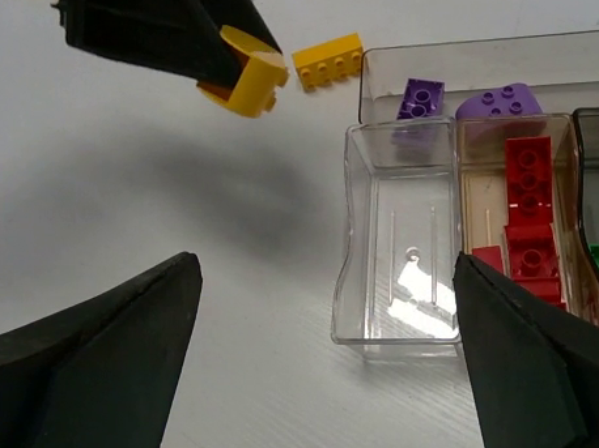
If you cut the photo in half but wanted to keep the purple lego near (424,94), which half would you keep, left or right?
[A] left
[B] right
B
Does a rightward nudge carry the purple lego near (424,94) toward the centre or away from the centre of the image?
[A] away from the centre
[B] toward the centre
A
